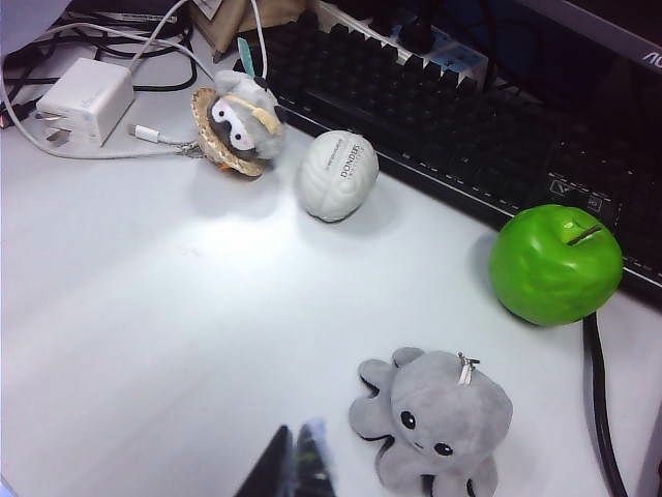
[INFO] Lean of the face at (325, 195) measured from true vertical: 25°
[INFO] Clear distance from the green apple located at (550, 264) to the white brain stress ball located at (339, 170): 9.6 centimetres
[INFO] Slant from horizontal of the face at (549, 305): 87°
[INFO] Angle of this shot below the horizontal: 49°
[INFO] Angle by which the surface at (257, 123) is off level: 53°
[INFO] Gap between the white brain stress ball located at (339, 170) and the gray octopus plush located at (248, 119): 2.1 centimetres
